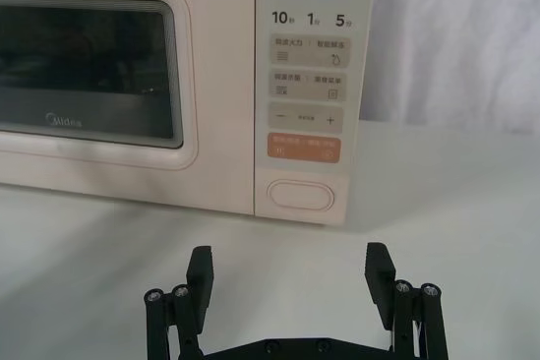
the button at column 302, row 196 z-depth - 33.1 cm
